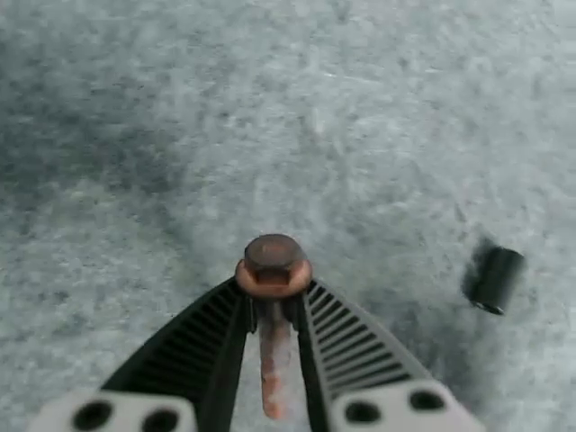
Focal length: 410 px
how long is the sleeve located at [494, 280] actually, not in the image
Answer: 3.6 cm
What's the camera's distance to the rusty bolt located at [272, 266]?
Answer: 11.2 cm
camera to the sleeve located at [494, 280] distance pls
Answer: 21.9 cm
